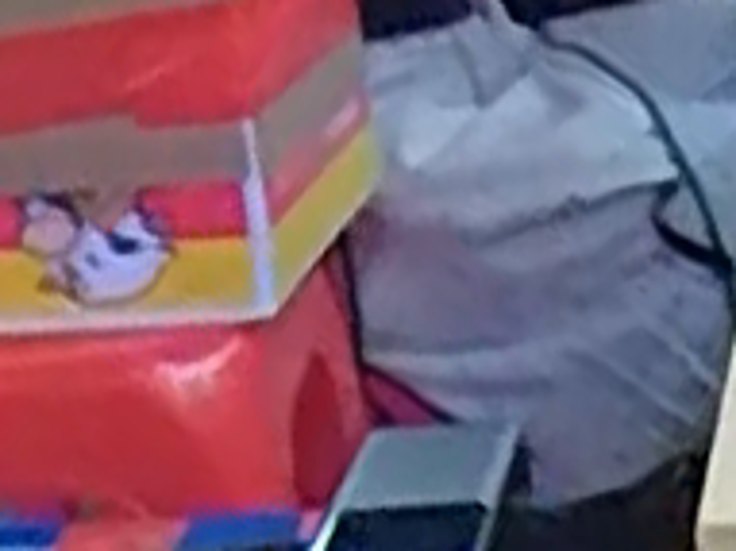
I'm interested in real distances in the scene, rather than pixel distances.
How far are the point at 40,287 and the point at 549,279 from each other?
334 mm

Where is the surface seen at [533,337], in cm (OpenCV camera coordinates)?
(9.3, 3.5, 134.8)

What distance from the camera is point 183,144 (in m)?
1.086

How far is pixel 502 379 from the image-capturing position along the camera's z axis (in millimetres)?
1370

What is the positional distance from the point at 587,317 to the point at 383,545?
0.619m

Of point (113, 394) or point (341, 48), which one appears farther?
point (341, 48)

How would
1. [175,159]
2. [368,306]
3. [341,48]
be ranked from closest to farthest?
[175,159]
[341,48]
[368,306]

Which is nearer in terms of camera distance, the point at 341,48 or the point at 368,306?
the point at 341,48

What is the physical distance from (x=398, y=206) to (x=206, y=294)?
29.0 centimetres

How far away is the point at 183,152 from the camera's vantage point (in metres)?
1.086

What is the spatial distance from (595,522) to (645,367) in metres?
0.593

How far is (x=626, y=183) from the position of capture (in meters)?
1.307

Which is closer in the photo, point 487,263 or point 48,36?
point 48,36

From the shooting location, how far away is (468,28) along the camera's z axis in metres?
1.425

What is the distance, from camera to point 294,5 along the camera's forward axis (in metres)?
1.212

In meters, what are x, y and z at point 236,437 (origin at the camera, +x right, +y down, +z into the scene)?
(-0.059, 0.073, 1.102)

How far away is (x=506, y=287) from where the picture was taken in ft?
4.397

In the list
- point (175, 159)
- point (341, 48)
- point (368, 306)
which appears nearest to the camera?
point (175, 159)

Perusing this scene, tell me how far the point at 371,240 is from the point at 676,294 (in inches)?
7.23

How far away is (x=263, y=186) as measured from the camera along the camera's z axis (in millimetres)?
1087

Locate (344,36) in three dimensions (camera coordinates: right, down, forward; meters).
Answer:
(-0.012, -0.125, 1.249)

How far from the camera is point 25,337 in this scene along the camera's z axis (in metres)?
1.111

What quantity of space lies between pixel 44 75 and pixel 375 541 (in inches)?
17.72
